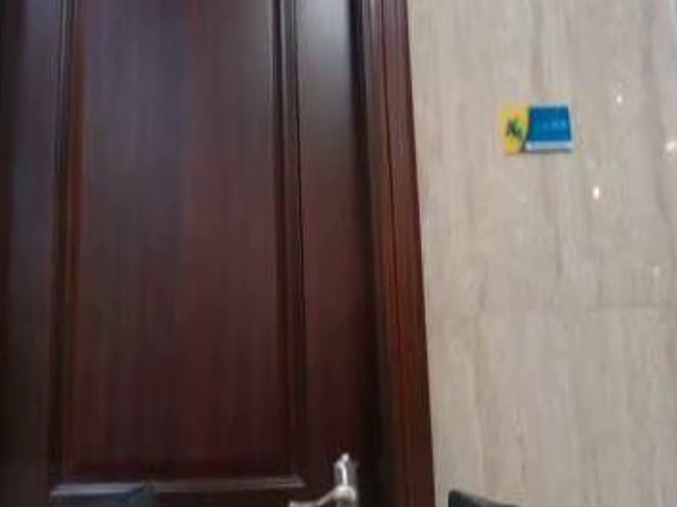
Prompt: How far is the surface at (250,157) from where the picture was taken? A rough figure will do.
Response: The z-distance from the camera to the surface at (250,157) is 109 cm.

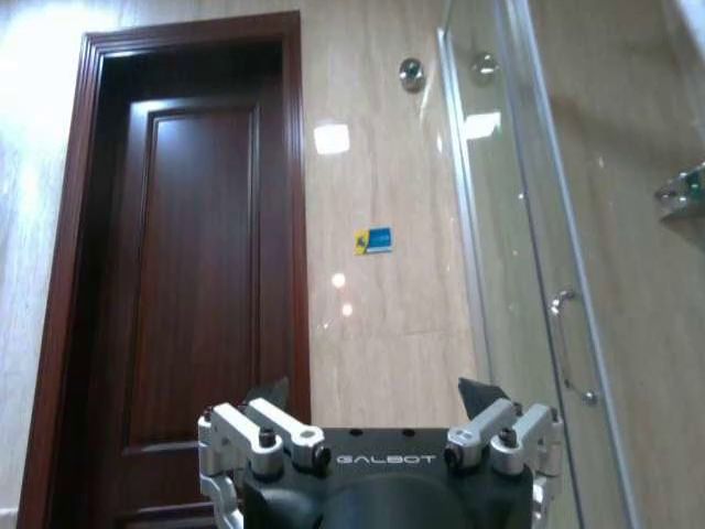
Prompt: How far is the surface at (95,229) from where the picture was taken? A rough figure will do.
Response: The z-distance from the camera to the surface at (95,229) is 119 cm.

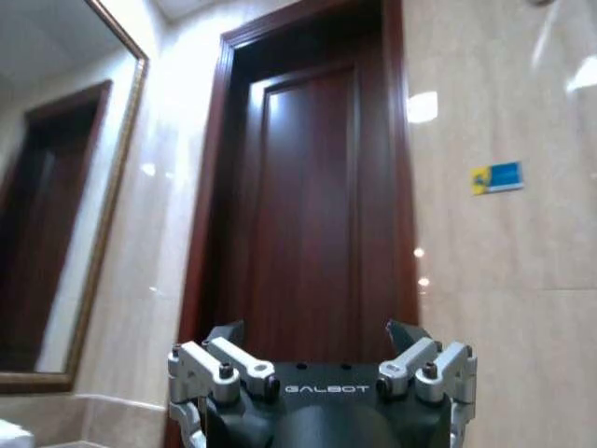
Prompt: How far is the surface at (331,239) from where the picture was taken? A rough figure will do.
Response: The z-distance from the camera to the surface at (331,239) is 104 cm.

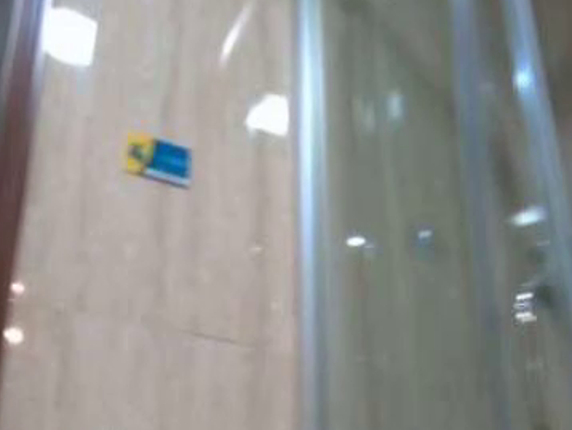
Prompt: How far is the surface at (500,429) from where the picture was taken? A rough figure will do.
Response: The z-distance from the camera to the surface at (500,429) is 60 cm.

